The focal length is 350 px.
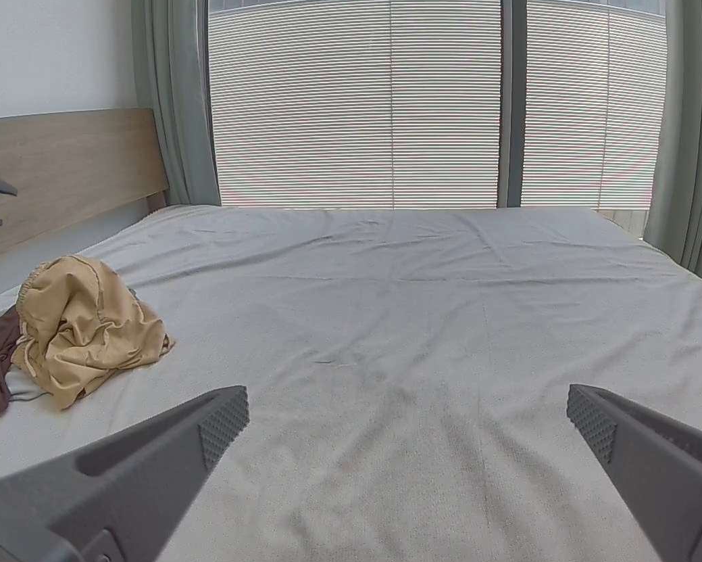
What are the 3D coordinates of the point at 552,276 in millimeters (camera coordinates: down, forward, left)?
(4, 773, -489)

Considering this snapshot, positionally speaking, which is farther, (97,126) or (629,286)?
(97,126)

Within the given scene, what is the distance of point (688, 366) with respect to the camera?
0.417 m

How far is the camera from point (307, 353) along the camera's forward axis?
2.022 feet

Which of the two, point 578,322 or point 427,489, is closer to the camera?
point 427,489

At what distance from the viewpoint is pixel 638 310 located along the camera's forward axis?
58.9 centimetres

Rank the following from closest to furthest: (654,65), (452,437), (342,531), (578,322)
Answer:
(342,531) < (452,437) < (578,322) < (654,65)

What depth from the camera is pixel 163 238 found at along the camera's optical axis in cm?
120.0

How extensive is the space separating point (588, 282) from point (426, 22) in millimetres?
1249

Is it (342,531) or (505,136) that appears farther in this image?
(505,136)

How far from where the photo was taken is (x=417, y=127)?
141.7cm

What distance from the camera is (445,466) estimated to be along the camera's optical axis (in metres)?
0.386

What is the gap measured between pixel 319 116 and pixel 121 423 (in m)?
1.379

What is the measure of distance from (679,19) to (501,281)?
143.2 cm

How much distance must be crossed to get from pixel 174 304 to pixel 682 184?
190.8 cm

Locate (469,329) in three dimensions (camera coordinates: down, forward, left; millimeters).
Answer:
(93, 630, -216)

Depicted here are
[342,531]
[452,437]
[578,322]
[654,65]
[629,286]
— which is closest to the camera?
[342,531]

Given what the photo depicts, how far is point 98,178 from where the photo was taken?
1.210 meters

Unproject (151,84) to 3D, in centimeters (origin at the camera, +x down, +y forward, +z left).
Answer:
(-85.2, 136.3, 95.8)

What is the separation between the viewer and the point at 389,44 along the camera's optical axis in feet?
4.207

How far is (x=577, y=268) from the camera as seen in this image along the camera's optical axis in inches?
31.26

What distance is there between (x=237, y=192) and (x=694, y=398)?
5.863 ft

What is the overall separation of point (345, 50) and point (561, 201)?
1182mm
